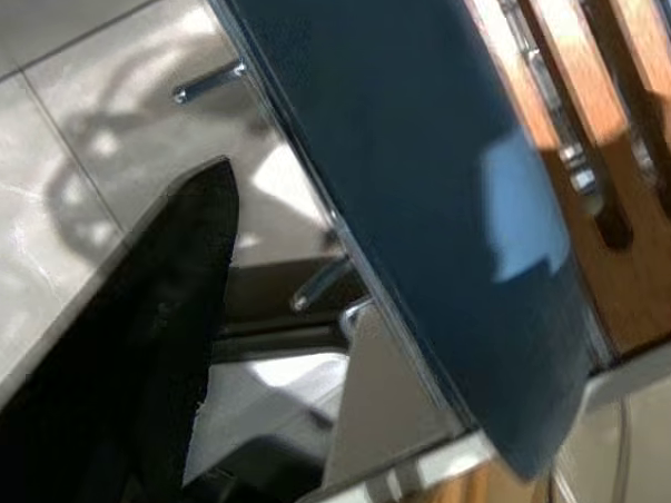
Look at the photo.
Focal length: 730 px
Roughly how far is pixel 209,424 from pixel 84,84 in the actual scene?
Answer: Approx. 380 millimeters
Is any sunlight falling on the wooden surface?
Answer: Yes, part of the wood is brightly lit by the sun.
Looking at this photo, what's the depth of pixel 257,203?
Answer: Approx. 787 millimeters
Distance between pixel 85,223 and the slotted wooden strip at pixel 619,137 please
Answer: Approx. 726 millimeters
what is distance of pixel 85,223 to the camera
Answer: Approx. 816 millimeters
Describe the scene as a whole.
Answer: A tilted close-up shows a long dark blue panel running diagonally, with slotted brown wood to its right. On the left are pale tiles with shadows and reflections, and a black pointed shape reaches in from the lower left. Strong light leaves bright patches across several surfaces.
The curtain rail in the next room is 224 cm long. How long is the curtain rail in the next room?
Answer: 224 cm.
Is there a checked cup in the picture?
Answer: No, there isn't.
